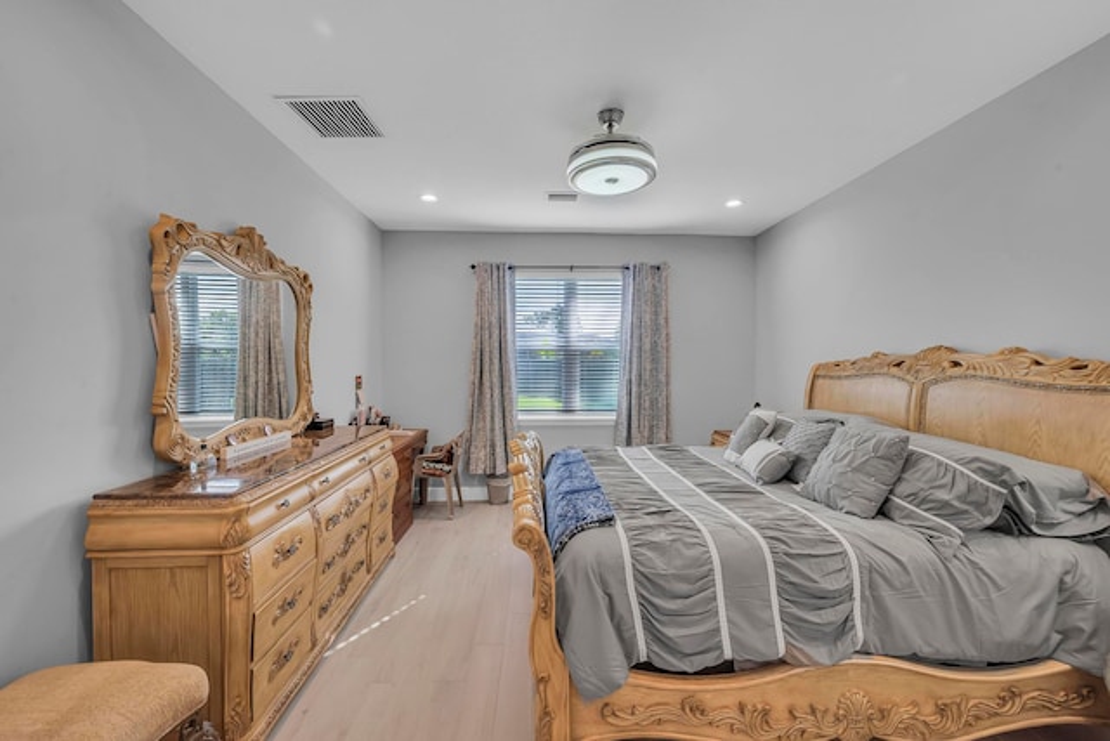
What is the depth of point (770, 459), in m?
2.596
